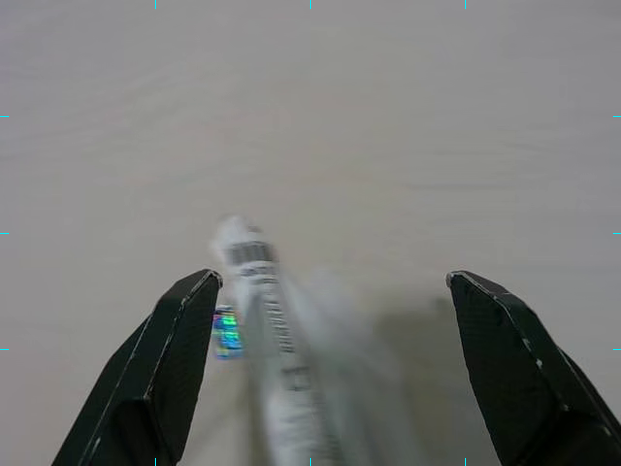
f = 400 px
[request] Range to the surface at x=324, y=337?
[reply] 15.4 centimeters
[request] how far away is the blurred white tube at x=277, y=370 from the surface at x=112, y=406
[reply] 9.3 centimeters
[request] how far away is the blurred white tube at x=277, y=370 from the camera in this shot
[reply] 14.9 centimeters
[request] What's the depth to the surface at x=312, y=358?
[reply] 14.9 centimeters
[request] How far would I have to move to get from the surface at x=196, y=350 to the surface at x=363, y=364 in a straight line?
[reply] 7.7 centimeters
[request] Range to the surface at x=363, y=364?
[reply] 14.6 centimeters
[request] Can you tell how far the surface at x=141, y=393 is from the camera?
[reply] 6.4 centimeters
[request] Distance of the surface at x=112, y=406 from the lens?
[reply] 6.2 centimeters
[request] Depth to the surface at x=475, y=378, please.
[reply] 9.0 centimeters
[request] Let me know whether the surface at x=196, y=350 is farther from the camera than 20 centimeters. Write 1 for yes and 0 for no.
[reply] 0
